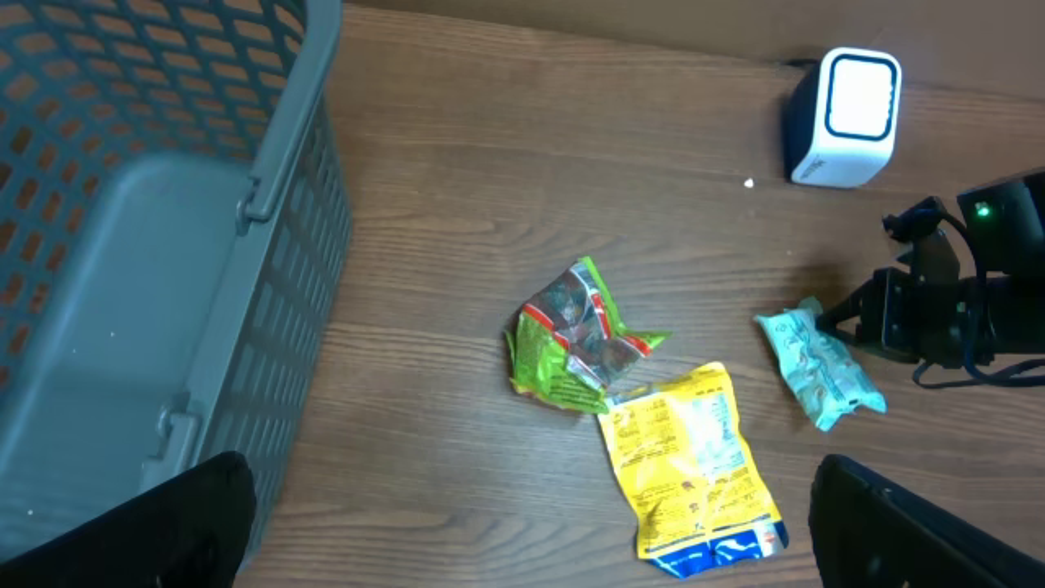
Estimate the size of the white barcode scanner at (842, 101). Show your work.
Actual size ≈ 14.3 cm
Edges: (833, 187), (848, 47)
Apparent size = √((848 - 833)² + (187 - 47)²) = 141 px
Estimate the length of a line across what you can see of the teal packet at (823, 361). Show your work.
Actual size ≈ 6.7 cm
Edges: (788, 385), (845, 347)
Apparent size = √((845 - 788)² + (385 - 347)²) = 69 px
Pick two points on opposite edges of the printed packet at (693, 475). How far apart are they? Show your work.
Actual size ≈ 12.5 cm
Edges: (627, 499), (750, 456)
Apparent size = √((750 - 627)² + (499 - 456)²) = 130 px
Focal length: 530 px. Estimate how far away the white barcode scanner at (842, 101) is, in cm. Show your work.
Distance = focal length × actual size / apparent size = 530 × 14.3 / 141 = 53.8 cm
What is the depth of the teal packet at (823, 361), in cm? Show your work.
Distance = focal length × actual size / apparent size = 530 × 6.7 / 69 = 51.5 cm
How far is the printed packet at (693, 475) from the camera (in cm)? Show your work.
Distance = focal length × actual size / apparent size = 530 × 12.5 / 130 = 51.0 cm
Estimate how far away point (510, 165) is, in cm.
57.3
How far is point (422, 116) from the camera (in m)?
0.580
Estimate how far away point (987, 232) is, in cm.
35.6
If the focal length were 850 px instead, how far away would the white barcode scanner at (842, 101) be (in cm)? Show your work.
Distance = focal length × actual size / apparent size = 850 × 14.3 / 141 = 86.2 cm
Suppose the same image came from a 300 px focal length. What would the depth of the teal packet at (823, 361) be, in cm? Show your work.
Distance = focal length × actual size / apparent size = 300 × 6.7 / 69 = 29.1 cm
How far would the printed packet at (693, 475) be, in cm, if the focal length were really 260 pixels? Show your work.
Distance = focal length × actual size / apparent size = 260 × 12.5 / 130 = 25.0 cm
